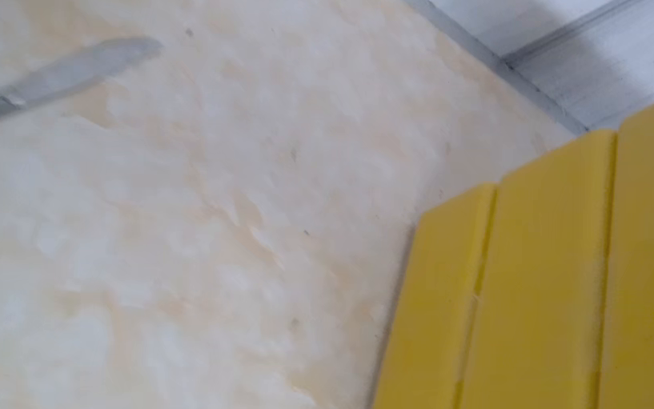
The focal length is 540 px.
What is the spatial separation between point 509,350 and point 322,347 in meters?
0.113

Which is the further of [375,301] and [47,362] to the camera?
[375,301]

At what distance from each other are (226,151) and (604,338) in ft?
0.709

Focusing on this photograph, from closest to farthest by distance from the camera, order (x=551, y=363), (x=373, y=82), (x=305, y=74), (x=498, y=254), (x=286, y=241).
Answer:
(x=551, y=363) → (x=498, y=254) → (x=286, y=241) → (x=305, y=74) → (x=373, y=82)

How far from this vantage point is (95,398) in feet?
0.834

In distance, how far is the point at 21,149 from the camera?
264mm

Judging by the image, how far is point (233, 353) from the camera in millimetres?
299

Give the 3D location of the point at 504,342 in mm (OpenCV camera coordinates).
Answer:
(82, 62, 267)

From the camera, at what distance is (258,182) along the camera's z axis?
1.106ft

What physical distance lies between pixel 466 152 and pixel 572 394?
254 mm

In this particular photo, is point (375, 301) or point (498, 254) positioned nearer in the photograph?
point (498, 254)

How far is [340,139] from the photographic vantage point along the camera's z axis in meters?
0.384

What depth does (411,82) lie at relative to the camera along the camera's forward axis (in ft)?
1.448

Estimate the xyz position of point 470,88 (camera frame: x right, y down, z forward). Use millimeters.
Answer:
(121, -94, 482)

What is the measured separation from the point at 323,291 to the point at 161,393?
116mm

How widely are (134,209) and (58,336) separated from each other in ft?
0.241

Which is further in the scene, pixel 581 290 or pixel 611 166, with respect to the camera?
pixel 611 166

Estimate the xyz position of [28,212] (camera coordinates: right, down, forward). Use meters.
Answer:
(-0.153, 0.004, 0.258)

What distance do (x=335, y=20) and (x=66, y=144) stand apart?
226 mm

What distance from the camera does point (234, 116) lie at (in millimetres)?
341

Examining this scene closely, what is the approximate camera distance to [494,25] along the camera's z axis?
1.646ft

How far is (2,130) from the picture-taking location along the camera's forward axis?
0.261m

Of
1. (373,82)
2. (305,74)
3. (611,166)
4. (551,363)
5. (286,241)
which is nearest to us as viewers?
(551,363)
